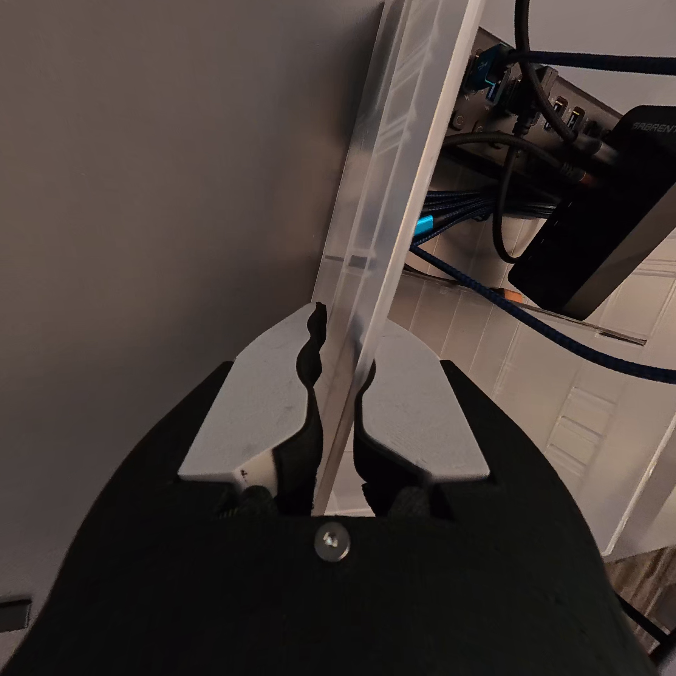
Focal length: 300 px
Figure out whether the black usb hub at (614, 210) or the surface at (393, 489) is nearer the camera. surface at (393, 489)
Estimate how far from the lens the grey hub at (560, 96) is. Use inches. 6.1
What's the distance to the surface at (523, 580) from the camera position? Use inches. 1.8
